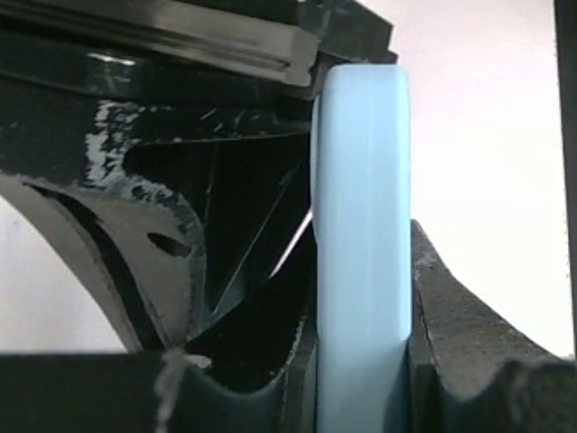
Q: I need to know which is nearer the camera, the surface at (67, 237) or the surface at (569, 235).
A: The surface at (67, 237).
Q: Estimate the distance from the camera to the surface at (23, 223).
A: 36.3 cm.
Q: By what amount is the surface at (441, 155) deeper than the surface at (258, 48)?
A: 30.4 cm.
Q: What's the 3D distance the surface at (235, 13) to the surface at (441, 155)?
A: 32.3 cm.
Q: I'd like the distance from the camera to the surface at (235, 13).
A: 8.5 cm.
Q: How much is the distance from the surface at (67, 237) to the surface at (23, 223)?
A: 24.0 cm.
